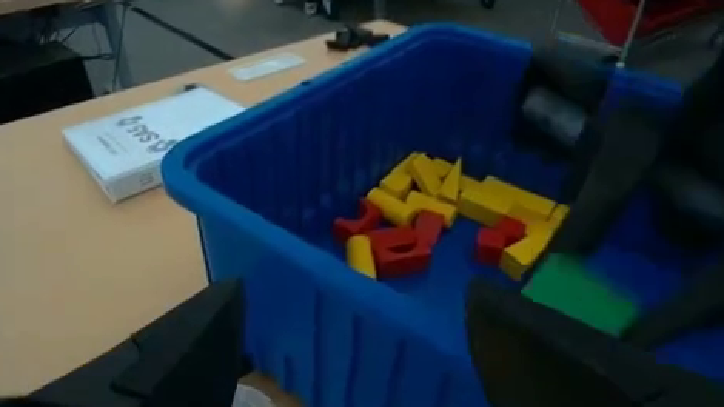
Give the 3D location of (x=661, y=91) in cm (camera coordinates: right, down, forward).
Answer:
(30.1, -11.3, 53.3)

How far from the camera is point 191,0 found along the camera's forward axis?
4099 mm

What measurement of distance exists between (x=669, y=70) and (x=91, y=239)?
319.1 centimetres

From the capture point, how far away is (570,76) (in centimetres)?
23.3

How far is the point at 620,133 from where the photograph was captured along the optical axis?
0.679 feet

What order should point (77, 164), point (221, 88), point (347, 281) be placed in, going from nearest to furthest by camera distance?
point (347, 281) < point (77, 164) < point (221, 88)

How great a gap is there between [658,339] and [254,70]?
1084 millimetres

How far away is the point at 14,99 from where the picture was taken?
1.491 m

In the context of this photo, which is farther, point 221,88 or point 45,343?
point 221,88

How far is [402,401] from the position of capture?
0.320 m

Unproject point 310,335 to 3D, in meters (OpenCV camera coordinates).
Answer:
(-0.038, 0.094, 0.353)

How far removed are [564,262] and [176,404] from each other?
155 millimetres

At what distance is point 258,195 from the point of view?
0.471 m

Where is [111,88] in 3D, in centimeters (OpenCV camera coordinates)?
(-127.2, -58.4, 242.5)

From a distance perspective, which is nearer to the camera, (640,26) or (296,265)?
(296,265)

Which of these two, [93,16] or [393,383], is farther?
[93,16]

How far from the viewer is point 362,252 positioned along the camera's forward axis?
555 mm

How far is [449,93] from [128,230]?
1.540ft

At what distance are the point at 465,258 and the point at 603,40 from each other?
273.6 centimetres

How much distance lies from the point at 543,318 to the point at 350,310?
0.219m

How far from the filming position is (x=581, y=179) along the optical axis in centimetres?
21.0

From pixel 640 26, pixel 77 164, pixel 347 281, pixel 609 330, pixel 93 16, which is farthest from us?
pixel 640 26

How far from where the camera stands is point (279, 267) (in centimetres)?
31.3
